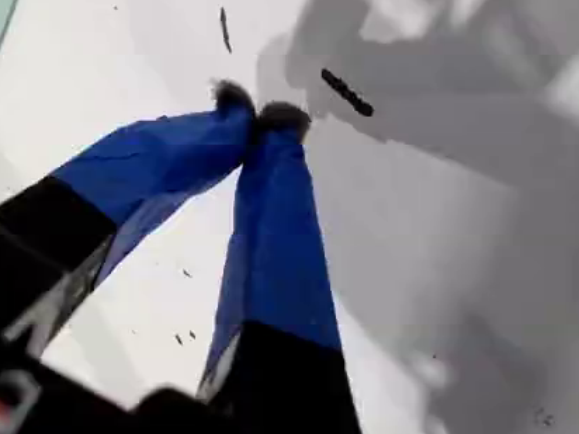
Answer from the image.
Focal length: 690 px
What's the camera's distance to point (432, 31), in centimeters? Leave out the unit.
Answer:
15.9
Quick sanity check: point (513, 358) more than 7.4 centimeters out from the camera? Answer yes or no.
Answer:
Yes
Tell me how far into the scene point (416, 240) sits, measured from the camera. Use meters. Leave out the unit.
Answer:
0.180
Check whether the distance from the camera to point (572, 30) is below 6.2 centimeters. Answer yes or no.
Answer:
No
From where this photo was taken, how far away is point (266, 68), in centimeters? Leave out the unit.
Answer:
19.8
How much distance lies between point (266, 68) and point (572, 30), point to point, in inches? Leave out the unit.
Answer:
3.4
